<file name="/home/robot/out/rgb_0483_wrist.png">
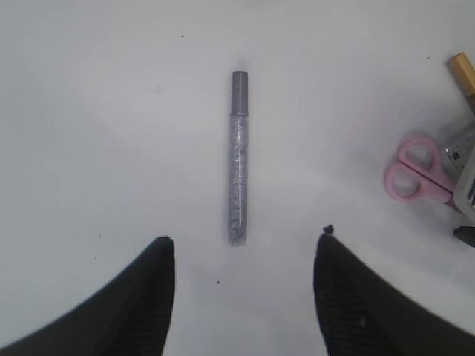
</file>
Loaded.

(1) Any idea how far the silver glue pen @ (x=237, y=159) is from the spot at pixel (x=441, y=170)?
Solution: 15.9 cm
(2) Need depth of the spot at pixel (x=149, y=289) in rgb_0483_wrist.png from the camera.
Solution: 9.1 cm
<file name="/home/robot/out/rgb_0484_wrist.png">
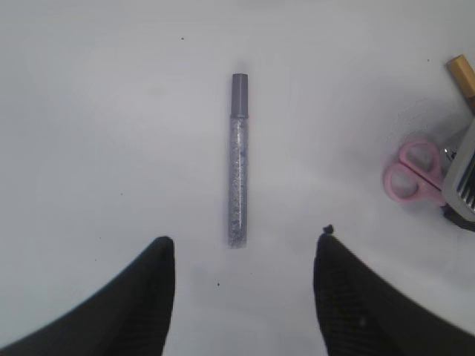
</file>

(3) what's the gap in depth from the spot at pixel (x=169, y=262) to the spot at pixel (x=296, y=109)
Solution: 17.0 cm
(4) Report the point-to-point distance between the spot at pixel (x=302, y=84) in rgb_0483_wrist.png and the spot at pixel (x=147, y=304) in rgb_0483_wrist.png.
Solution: 22.3 cm
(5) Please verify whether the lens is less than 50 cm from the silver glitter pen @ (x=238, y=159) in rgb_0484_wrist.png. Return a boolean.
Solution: true
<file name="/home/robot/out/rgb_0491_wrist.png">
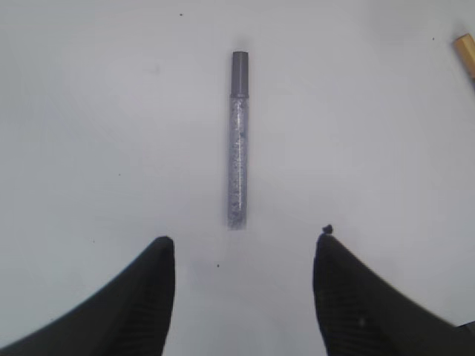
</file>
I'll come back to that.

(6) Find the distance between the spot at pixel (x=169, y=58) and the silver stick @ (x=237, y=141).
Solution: 7.8 cm
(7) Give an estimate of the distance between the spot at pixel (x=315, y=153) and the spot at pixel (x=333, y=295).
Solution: 18.8 cm
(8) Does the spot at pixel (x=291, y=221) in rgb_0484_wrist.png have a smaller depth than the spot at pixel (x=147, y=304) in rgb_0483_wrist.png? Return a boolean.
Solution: false
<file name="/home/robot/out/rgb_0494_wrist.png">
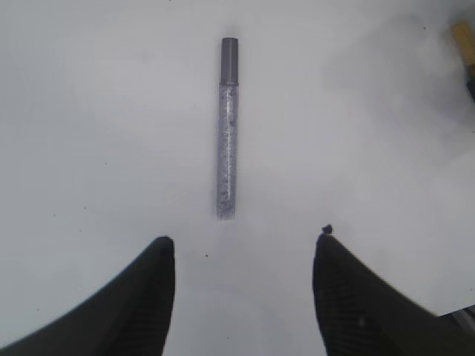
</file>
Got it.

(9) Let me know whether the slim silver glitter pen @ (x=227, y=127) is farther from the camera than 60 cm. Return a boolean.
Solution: false
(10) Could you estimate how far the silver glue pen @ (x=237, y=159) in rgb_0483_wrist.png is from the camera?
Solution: 26.5 cm
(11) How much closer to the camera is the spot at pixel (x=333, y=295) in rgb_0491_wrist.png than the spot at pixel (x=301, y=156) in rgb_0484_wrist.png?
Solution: 18.2 cm
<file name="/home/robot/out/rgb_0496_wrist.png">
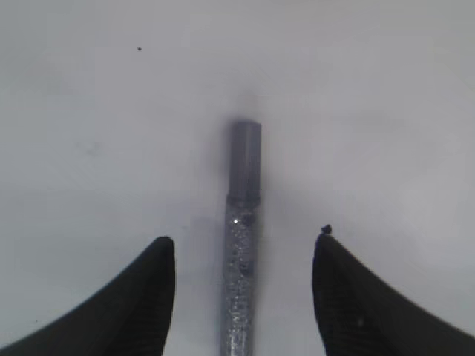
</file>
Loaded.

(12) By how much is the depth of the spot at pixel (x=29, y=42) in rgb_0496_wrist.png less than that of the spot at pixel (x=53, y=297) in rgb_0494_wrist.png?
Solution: 13.2 cm
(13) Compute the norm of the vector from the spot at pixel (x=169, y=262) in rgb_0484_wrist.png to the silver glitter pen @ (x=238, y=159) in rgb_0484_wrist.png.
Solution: 16.1 cm
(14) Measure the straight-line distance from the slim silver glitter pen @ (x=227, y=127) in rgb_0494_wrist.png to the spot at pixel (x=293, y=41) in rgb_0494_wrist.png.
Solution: 8.0 cm
